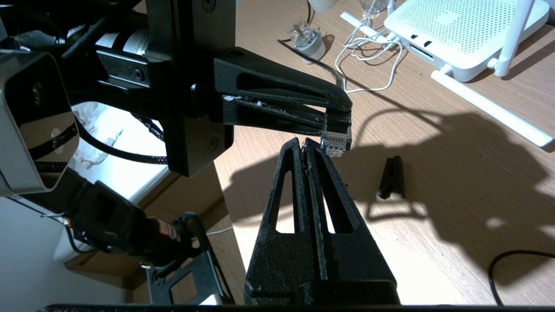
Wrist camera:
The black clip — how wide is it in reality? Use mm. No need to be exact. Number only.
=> 27
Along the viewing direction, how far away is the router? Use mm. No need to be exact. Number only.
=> 353
